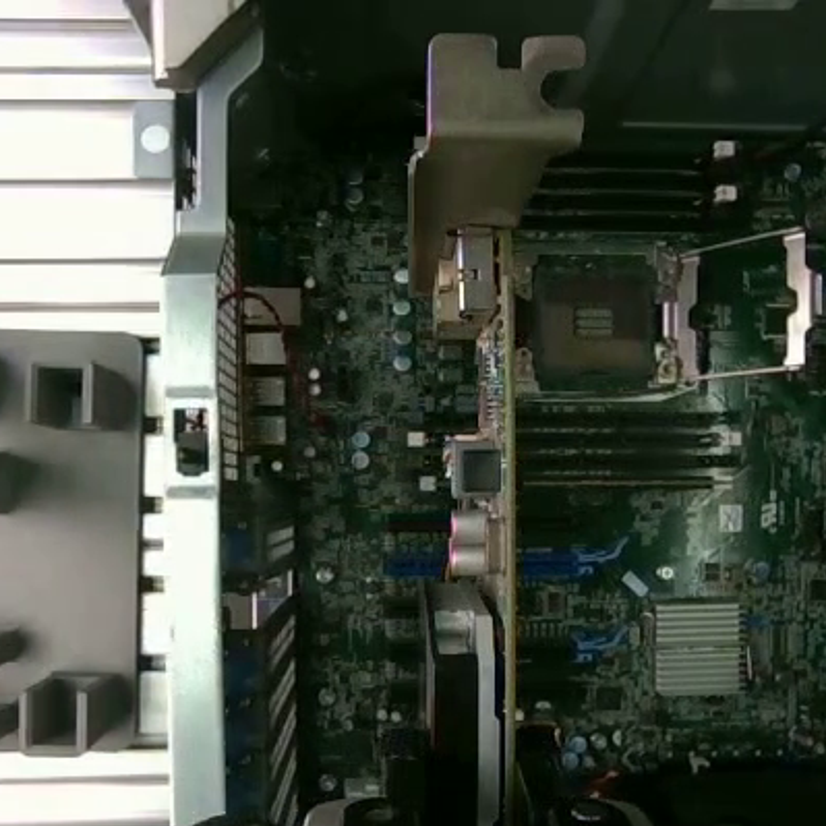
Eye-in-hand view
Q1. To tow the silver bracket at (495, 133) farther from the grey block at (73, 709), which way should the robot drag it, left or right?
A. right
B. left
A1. A

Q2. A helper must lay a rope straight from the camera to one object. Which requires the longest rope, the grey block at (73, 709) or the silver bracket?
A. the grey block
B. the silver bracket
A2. A

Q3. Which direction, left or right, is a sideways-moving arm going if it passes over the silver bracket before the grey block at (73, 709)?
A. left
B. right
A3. A

